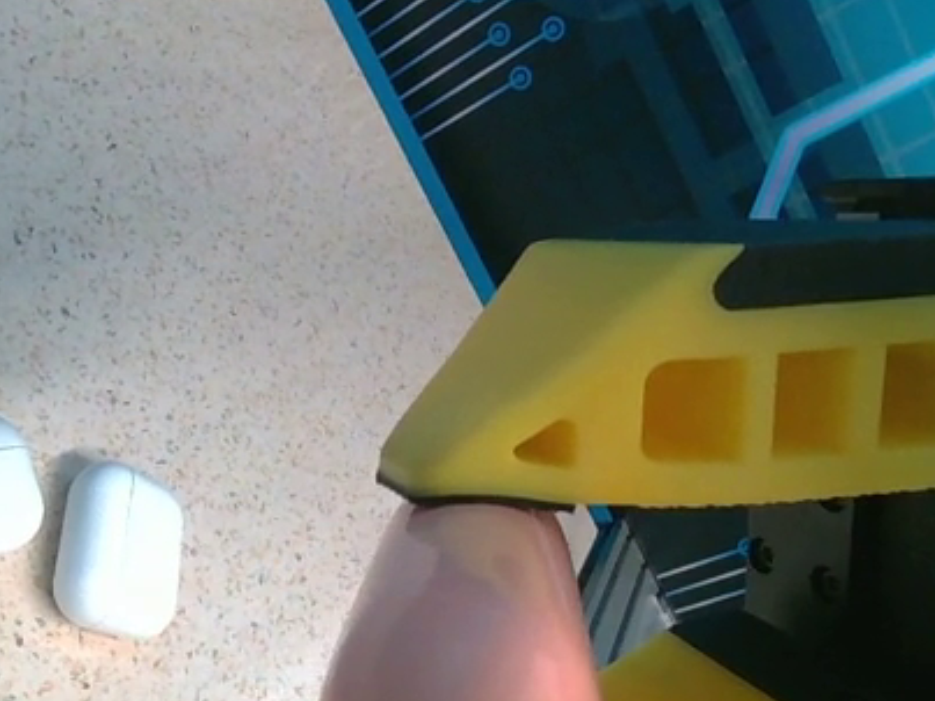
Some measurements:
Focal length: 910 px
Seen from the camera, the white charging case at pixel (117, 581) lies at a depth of 29.6 cm.
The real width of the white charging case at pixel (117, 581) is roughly 4.1 cm.
